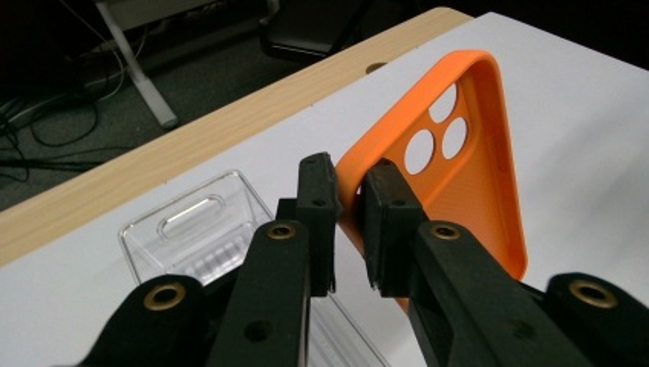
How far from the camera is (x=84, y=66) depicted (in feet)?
5.24

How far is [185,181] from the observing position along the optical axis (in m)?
0.35

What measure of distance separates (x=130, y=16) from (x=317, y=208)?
162.8cm

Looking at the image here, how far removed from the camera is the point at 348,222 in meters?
0.11

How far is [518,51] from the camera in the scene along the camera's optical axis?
497mm

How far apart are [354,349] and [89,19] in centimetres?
180.7

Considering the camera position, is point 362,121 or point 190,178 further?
point 362,121

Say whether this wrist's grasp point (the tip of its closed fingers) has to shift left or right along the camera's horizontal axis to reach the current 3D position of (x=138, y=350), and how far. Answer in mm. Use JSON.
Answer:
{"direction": "left", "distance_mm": 38}

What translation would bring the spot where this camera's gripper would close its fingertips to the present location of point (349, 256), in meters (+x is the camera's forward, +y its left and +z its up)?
(0.184, -0.014, -0.059)

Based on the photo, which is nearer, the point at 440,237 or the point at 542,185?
the point at 440,237

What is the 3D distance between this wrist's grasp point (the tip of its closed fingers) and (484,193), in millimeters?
112

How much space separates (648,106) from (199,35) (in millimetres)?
1859

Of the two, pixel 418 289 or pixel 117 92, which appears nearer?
pixel 418 289

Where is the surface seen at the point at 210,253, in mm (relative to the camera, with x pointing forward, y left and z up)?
(300, 102, -64)

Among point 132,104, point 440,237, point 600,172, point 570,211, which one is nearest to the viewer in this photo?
point 440,237

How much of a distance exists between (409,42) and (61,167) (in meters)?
1.30

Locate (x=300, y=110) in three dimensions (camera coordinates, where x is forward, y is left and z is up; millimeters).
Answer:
(423, 28, 92)

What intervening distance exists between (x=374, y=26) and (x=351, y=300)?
0.76m

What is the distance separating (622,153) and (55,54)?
5.616ft

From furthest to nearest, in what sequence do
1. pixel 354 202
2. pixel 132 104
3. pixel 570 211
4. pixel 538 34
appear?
pixel 132 104
pixel 538 34
pixel 570 211
pixel 354 202

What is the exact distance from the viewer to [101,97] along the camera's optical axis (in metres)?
1.47

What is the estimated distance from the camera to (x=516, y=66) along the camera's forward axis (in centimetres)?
47.3

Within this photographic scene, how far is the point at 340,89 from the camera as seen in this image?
18.82 inches

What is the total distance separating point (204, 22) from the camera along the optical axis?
1.86 m

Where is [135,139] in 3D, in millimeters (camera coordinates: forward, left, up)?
(1302, 739, 170)

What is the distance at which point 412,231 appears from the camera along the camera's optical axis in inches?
3.24

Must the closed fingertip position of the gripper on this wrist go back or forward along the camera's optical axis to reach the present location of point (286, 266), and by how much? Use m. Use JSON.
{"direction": "back", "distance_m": 0.048}
